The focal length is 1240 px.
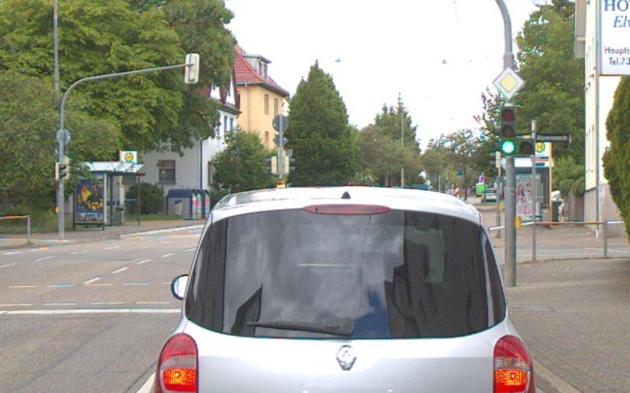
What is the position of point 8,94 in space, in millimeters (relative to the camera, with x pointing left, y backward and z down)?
(12503, -51208, -3960)

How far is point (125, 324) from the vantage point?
1549 centimetres

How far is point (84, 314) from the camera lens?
16914 millimetres

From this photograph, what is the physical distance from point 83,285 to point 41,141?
3169 cm

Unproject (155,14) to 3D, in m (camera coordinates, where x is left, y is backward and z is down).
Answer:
(8.10, -63.89, -8.90)

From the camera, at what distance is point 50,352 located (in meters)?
12.6

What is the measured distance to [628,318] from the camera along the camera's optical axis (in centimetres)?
1471

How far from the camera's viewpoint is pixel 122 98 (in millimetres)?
62383

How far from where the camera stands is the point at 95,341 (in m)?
13.5

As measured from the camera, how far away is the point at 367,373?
470 centimetres

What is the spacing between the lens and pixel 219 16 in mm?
70022

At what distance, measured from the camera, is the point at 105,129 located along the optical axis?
51.2 metres

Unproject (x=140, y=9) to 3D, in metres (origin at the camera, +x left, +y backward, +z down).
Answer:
(9.39, -67.26, -9.58)

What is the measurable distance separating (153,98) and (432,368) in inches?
2291

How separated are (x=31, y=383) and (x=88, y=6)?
179ft
